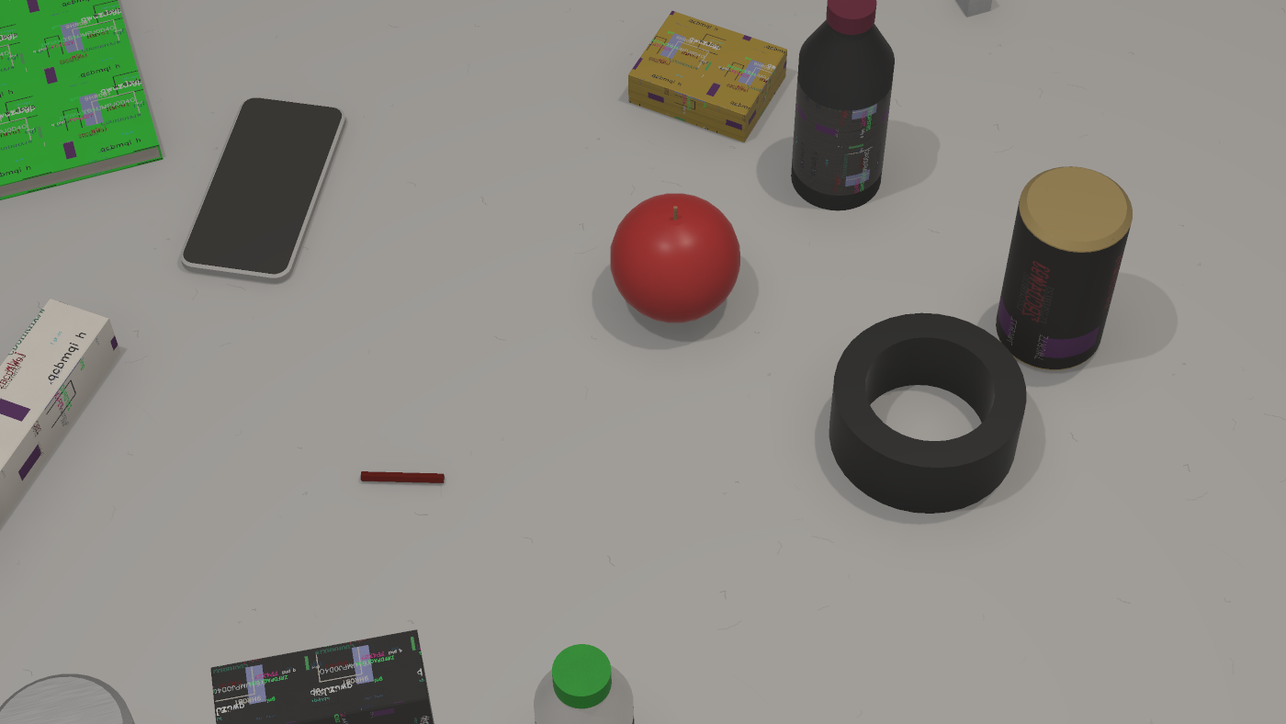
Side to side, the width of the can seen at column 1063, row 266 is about 0.2 ft.
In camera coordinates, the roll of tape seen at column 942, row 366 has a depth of 4.3 ft.
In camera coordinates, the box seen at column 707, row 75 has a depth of 4.8 ft.
